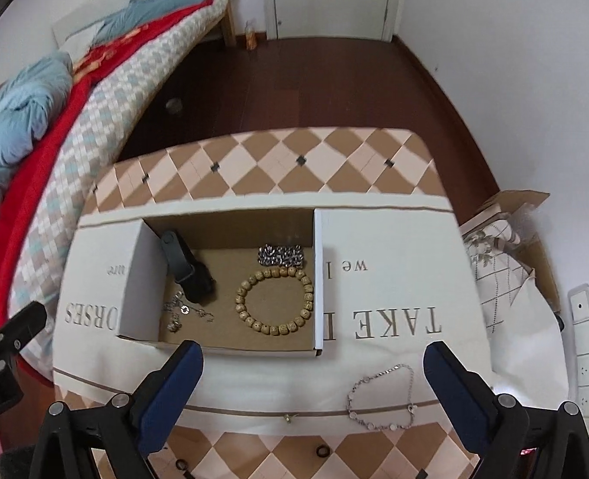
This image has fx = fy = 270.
How much distance separates the camera from the tiny gold earring at (289,417)?
(1) 4 inches
(2) 2 inches
(3) 18 inches
(4) 8 inches
4

Measure how much further back pixel (528,182) is relative to the table at (271,154).
(1) 16 inches
(2) 10 inches
2

Find the difference in distance from the camera, pixel (267,139) versus the open cardboard box at (316,275).
(1) 3 inches
(2) 2 inches
(3) 7 inches
3

What distance is pixel (221,83) from the camera at?
(1) 51 inches
(2) 103 inches
1

